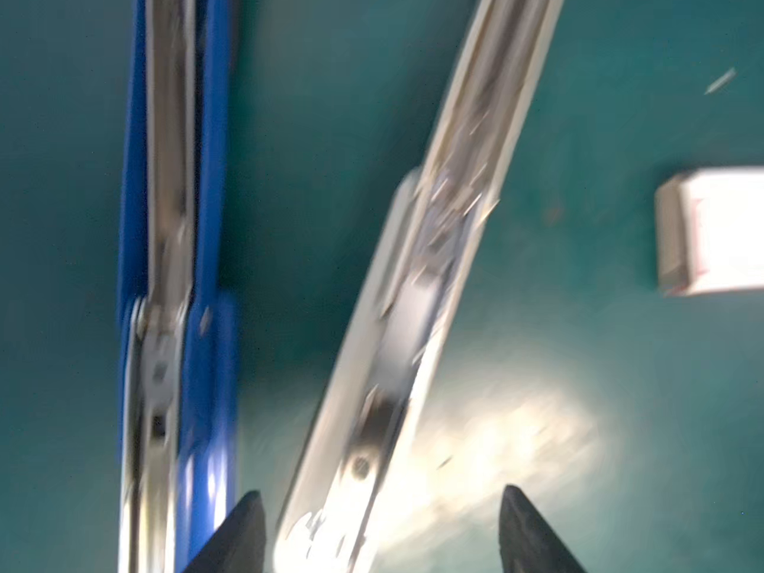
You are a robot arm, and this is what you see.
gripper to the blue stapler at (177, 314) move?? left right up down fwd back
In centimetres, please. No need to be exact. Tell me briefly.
Should be 6 cm left, 2 cm up and 5 cm forward.
